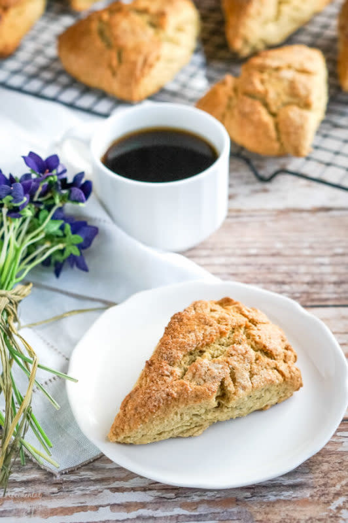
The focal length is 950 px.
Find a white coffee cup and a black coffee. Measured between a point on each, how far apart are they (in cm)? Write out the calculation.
White coffee cup: pixel (161, 199), depth: about 58.5 cm
Black coffee: pixel (159, 155), depth: about 61.7 cm
Offset in the image plane: about 3.1 cm
Depth offset = 61.7 - 58.5 = 3.2 cm
Total distance = sqrt(offset in the image plane^2 + depth offset^2) = sqrt(3.1^2 + 3.2^2) = 4.5 cm
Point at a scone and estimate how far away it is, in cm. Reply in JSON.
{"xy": [208, 373], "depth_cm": 50.0}
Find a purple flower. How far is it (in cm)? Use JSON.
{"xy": [81, 246], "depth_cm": 59.9}
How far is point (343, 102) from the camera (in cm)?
72.2
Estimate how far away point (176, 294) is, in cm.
56.6
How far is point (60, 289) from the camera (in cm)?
59.8
